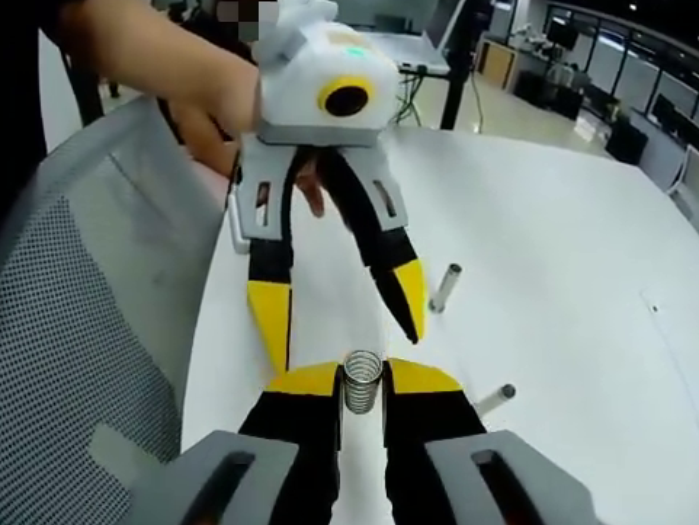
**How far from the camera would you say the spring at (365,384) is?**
11.6 centimetres

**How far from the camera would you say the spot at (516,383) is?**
23.3 centimetres

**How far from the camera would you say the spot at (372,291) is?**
29.5 centimetres

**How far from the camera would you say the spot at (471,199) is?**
42.2 centimetres

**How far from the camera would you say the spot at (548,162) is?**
56.6 centimetres

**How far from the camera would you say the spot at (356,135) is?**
16.4 centimetres

